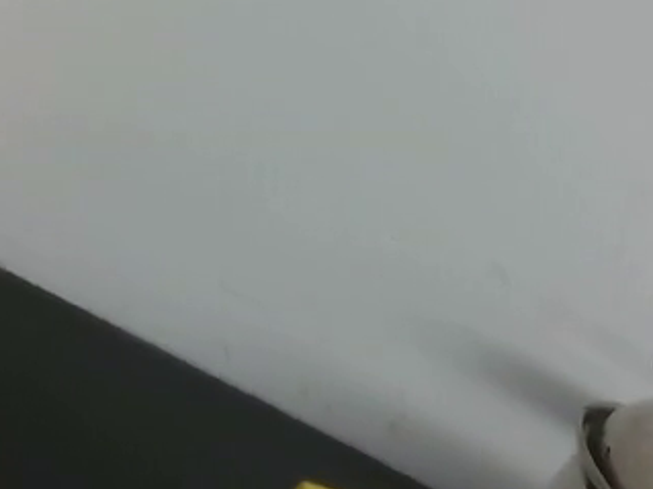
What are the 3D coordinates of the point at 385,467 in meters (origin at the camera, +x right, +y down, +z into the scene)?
(0.034, 0.127, 0.714)

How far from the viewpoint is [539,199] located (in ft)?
2.169

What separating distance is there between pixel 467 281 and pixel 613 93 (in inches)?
4.99

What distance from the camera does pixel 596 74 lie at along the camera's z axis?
0.632m

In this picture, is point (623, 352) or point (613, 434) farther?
point (623, 352)

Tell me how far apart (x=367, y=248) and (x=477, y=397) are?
0.414 ft

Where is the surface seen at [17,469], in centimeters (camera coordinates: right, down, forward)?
(-12.3, 9.0, 49.4)

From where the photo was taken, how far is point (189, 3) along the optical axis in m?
0.578

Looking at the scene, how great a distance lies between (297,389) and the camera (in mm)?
695

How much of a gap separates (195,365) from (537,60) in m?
0.246

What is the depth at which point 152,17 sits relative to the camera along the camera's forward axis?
57.8 centimetres

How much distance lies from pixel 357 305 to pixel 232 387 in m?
0.082

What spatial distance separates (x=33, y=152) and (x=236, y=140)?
0.100 m

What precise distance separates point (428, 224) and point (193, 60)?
0.156m

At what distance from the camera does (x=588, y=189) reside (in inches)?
26.09

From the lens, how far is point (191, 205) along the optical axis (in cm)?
62.8

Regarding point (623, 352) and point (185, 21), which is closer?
point (185, 21)

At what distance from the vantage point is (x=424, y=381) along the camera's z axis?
2.327ft

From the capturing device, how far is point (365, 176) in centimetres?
63.7

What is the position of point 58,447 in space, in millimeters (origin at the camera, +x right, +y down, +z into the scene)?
(-114, 87, 528)

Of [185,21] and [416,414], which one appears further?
[416,414]
